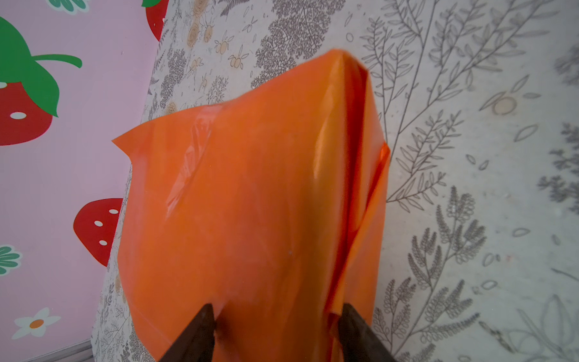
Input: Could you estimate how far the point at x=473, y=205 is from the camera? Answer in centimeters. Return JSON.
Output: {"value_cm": 10.3}
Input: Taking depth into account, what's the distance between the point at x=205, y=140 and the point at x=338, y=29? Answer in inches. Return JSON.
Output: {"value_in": 4.6}
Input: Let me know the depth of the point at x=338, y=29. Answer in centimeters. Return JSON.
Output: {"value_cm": 15.5}
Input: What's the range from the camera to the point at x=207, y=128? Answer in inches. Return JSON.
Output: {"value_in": 4.7}
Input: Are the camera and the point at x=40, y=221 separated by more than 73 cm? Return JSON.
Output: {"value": false}
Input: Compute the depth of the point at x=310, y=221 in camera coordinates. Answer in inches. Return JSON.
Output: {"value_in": 3.0}
